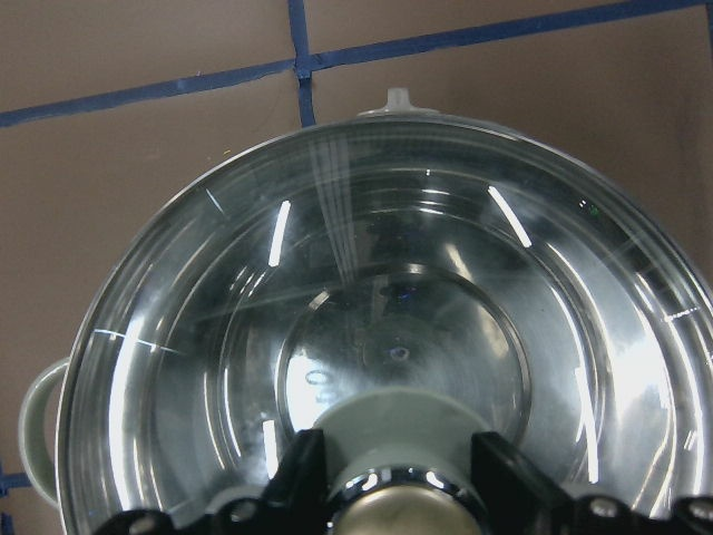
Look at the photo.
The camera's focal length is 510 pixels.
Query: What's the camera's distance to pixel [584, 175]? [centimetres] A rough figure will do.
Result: That's 18 centimetres.
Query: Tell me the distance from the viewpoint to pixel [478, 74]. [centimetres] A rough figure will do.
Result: Approximately 31 centimetres.
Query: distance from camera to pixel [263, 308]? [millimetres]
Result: Estimated at 240 millimetres.
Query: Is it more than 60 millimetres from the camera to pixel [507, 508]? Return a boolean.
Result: True
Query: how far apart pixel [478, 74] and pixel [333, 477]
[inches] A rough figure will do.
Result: Around 10 inches, point to point.
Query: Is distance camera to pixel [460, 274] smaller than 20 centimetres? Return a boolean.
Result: False
